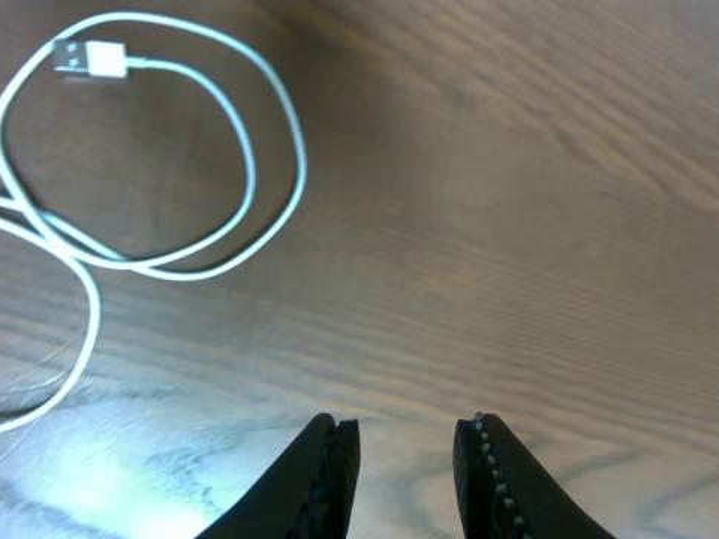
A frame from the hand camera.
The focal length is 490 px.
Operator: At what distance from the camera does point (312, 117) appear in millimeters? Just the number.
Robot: 250
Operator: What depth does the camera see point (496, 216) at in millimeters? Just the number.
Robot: 282
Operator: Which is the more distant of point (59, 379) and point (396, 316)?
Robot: point (396, 316)
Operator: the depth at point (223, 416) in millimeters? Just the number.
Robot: 237
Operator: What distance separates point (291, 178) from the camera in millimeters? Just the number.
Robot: 247
